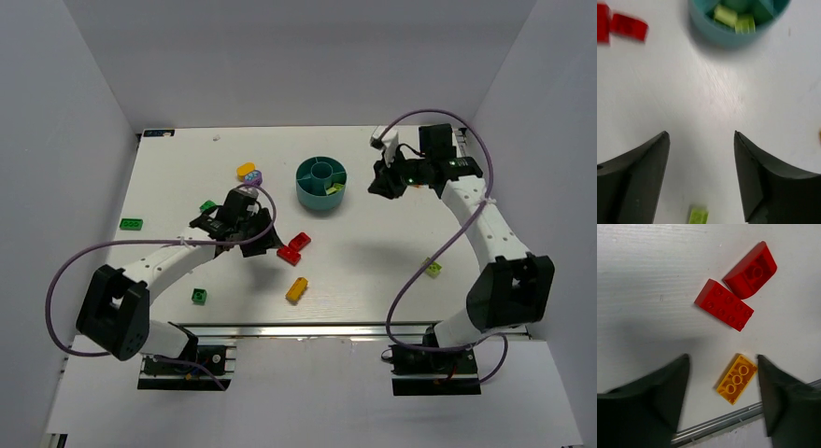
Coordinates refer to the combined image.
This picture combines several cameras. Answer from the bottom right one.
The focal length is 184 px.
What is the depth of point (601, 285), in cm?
15.8
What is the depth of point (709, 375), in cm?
25.7
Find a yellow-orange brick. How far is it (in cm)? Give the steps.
Location: (736, 379)
Edges: (724, 398), (749, 359)
Size in pixels = sqrt((749 - 724)^2 + (398 - 359)^2) = 46 px
True size ≈ 6.6 cm
Distance from the camera = focal length * true size / size in pixels = 184 * 6.6 / 46 = 26.4 cm
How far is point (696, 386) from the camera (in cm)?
25.4
